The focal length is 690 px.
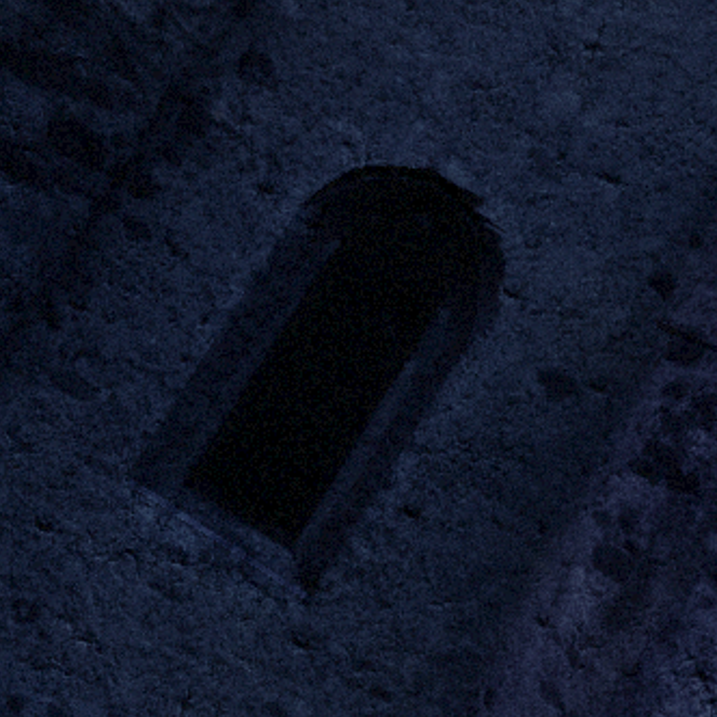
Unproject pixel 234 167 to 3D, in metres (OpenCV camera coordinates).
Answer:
(-0.56, -0.90, 3.32)

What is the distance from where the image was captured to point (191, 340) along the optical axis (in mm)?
3267

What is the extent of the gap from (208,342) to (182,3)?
1.48m

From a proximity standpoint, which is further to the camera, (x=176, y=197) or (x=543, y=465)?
(x=176, y=197)

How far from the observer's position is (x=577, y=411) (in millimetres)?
3004

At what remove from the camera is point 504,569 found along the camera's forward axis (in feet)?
9.79

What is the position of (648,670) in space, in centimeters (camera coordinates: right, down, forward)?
(95, 102, 217)

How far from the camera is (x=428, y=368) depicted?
327 centimetres

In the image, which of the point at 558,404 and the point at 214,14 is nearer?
the point at 558,404

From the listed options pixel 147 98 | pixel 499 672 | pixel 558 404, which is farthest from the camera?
pixel 147 98

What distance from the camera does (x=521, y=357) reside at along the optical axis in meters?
3.06

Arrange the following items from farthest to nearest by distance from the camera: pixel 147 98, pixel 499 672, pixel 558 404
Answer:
pixel 147 98, pixel 558 404, pixel 499 672

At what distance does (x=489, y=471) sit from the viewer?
3.03 m

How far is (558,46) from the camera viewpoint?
10.4ft

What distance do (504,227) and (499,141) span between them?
1.37 feet

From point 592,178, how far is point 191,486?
2340 millimetres

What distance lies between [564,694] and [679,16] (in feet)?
10.0

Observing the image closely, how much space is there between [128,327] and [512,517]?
1933 millimetres

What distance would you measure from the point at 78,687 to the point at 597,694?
2186 mm

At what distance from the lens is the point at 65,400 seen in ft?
10.9

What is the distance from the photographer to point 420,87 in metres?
3.25

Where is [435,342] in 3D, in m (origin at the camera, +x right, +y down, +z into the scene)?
(0.38, -0.08, 3.28)

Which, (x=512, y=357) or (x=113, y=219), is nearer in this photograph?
(x=512, y=357)
